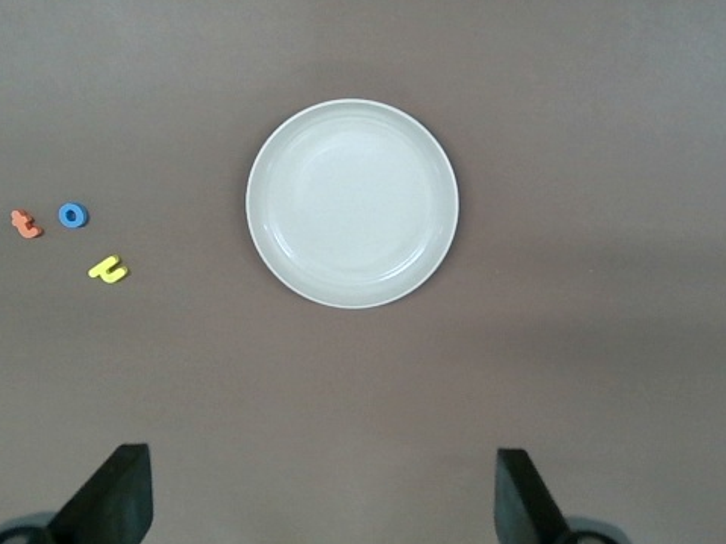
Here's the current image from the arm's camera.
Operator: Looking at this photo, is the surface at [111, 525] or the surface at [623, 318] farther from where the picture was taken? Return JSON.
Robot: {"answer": "surface at [623, 318]"}
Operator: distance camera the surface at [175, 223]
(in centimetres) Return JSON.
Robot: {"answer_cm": 58.5}
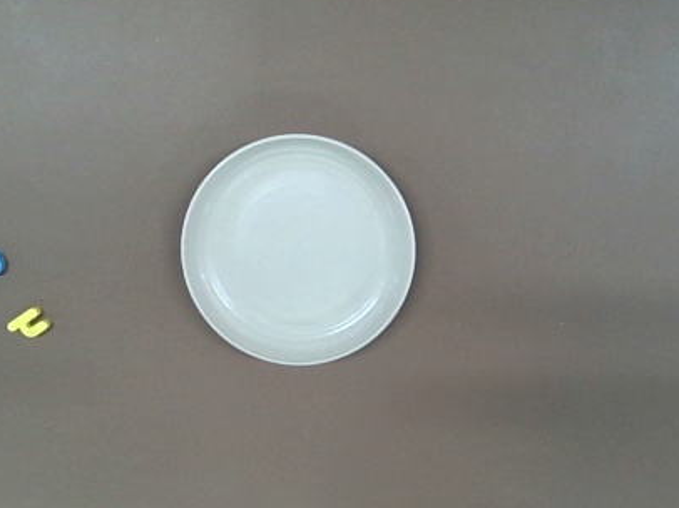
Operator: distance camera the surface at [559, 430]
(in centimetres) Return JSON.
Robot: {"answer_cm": 60.4}
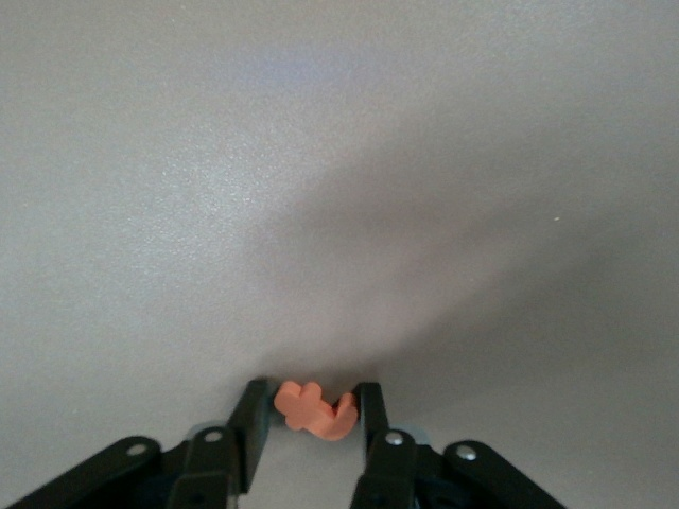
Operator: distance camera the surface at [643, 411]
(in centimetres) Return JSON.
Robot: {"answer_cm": 15.2}
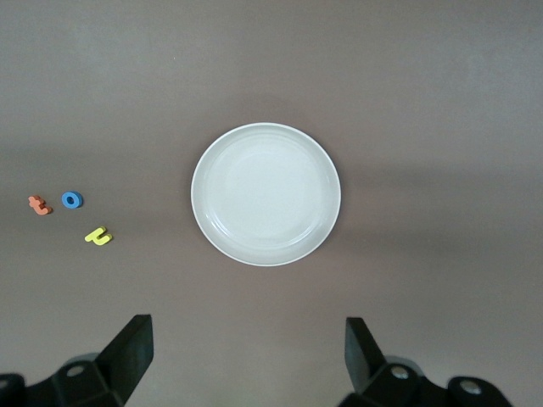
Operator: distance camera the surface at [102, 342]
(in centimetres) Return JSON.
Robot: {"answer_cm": 54.5}
